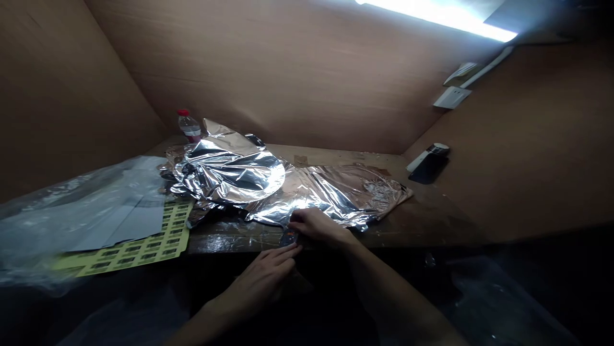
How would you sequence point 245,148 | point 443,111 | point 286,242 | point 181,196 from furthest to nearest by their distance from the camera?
1. point 443,111
2. point 245,148
3. point 181,196
4. point 286,242

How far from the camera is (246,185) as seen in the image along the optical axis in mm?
432

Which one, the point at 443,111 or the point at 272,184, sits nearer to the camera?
the point at 272,184

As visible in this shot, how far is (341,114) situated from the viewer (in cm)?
65.2

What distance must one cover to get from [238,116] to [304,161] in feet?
1.18

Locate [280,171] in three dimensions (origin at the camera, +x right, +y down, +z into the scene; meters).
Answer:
(-0.097, 0.000, 0.486)

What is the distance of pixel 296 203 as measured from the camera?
46.5 centimetres

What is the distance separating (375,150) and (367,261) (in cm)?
69.8

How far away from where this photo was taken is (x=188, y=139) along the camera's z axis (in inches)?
23.83

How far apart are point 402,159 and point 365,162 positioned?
0.24m

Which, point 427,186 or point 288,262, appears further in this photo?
point 427,186

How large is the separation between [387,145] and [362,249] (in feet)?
2.29

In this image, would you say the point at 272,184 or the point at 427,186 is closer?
the point at 272,184

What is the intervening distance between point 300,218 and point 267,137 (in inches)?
20.50

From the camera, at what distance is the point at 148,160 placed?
47.6 cm

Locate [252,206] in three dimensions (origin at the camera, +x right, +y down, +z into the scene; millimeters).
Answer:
(-160, 127, 413)

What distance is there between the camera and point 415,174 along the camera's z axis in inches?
26.72

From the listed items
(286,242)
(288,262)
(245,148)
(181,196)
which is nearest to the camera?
(288,262)

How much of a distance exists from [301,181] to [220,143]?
319 millimetres

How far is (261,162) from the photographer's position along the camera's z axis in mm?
491

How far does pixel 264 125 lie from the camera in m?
0.65

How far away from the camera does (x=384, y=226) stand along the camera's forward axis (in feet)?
1.50

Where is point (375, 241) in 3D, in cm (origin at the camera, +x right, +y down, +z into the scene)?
(18.1, 25.5, 41.8)
